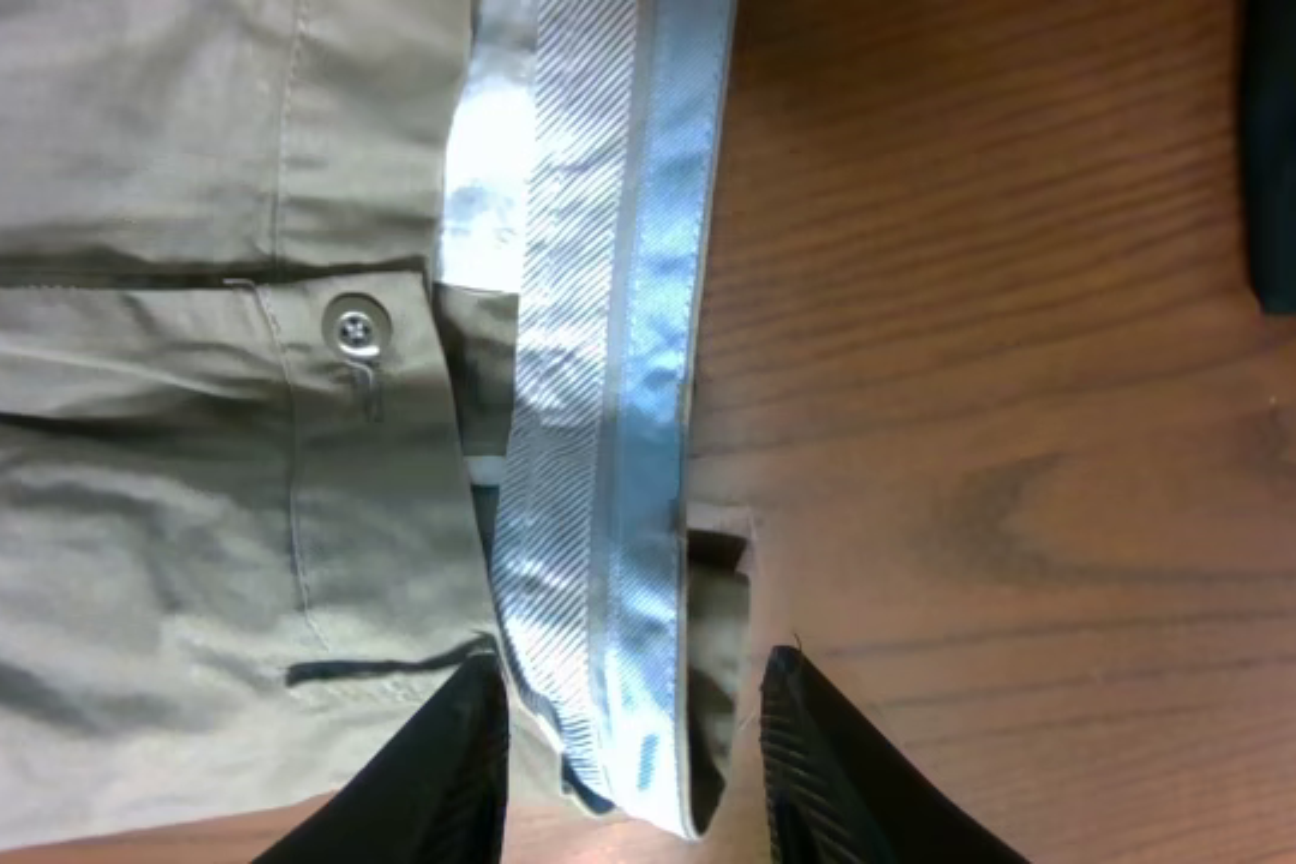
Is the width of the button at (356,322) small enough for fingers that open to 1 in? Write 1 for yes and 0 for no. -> 1
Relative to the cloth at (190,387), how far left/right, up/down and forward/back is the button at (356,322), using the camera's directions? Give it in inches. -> 1.7 in to the right; 0.6 in up; 0.3 in back
